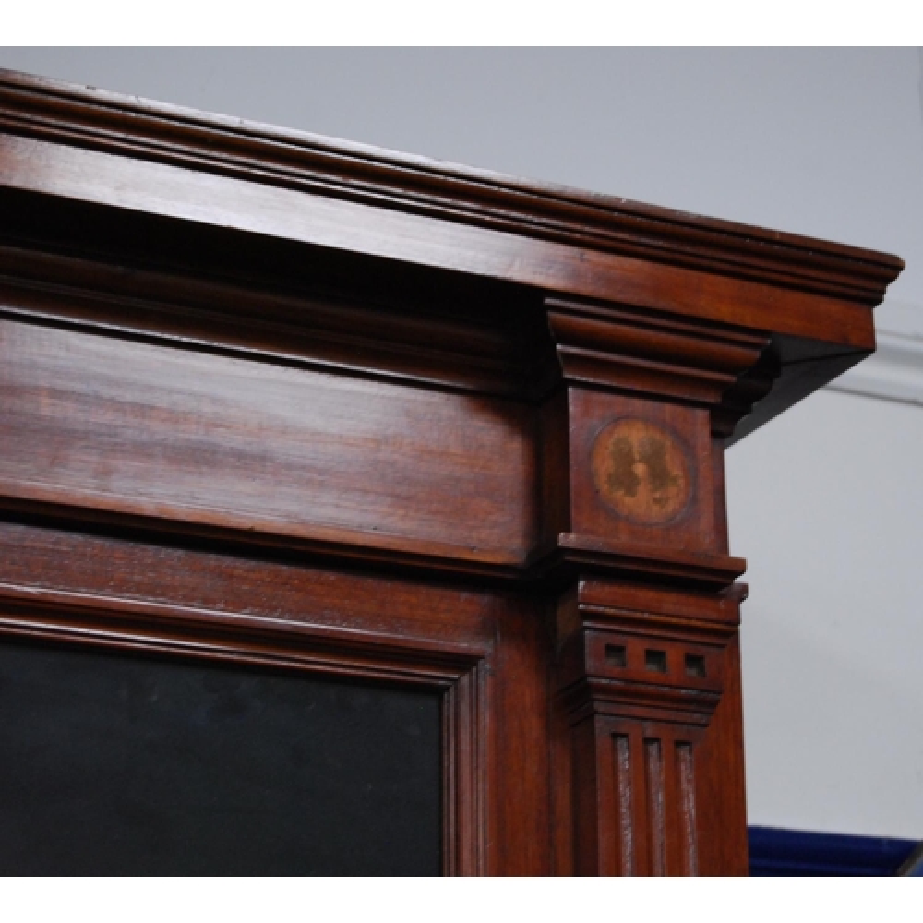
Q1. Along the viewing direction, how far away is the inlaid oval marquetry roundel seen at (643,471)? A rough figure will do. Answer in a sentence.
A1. Looking through the camera, the inlaid oval marquetry roundel seen at (643,471) is about 120 cm away.

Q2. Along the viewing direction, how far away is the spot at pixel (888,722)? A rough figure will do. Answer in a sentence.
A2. Looking through the camera, the spot at pixel (888,722) is about 161 cm away.

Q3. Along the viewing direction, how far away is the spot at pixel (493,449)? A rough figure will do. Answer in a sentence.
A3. Looking through the camera, the spot at pixel (493,449) is about 122 cm away.

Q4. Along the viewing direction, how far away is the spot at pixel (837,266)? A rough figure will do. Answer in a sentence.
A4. Looking through the camera, the spot at pixel (837,266) is about 124 cm away.

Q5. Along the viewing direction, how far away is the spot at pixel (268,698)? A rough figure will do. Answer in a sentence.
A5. Looking through the camera, the spot at pixel (268,698) is about 115 cm away.

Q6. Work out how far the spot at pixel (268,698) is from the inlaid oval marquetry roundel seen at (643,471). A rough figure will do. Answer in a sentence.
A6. The actual distance between the spot at pixel (268,698) and the inlaid oval marquetry roundel seen at (643,471) is close to 21 cm.

